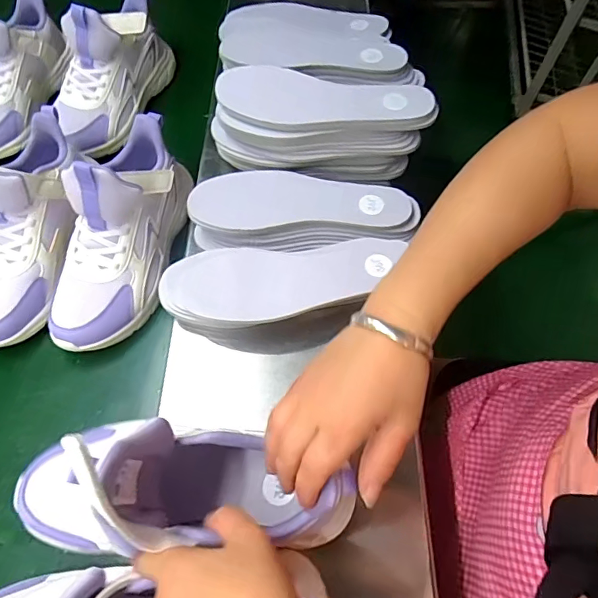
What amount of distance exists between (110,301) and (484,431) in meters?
0.408

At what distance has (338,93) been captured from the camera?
0.486 meters

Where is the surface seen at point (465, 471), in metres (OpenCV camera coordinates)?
(0.171, 0.176, 0.478)

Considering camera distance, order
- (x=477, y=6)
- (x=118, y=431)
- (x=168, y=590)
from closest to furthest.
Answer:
(x=168, y=590)
(x=118, y=431)
(x=477, y=6)

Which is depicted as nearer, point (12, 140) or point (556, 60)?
point (12, 140)

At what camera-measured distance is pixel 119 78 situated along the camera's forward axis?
0.579m

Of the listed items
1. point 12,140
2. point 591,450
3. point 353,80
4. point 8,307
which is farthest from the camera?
point 12,140

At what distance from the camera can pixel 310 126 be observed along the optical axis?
470mm

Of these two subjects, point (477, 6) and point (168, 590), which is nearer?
point (168, 590)

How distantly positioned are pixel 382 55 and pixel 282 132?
0.514 ft

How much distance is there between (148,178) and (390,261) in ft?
0.855

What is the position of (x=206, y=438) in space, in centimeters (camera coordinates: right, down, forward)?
(-6.3, 9.4, 30.6)

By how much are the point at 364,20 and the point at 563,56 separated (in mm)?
1058

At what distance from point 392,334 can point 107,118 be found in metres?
0.509

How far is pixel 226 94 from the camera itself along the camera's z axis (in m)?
0.471

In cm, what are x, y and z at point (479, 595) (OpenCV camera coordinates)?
(15.5, 25.4, 40.8)

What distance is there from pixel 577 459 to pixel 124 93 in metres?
0.639

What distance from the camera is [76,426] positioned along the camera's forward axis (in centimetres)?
43.8

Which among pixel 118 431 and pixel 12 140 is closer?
pixel 118 431

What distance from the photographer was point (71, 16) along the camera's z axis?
0.512 metres

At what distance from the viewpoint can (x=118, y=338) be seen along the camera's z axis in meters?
0.460

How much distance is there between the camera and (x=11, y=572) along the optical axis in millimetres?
378

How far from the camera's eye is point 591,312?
1.412 metres
